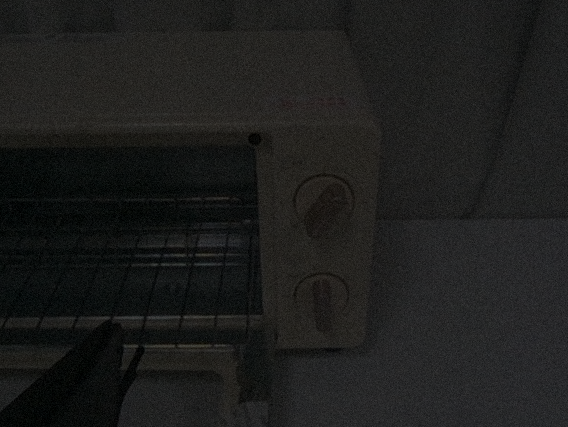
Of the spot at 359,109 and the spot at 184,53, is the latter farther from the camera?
yes
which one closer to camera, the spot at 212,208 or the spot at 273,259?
The spot at 273,259 is closer.
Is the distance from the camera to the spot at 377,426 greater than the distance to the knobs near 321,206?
yes
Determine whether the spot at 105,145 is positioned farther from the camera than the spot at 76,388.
yes
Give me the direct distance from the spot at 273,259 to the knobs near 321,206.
Straight line: 53 mm.
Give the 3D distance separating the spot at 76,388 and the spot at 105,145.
roughly 253 mm
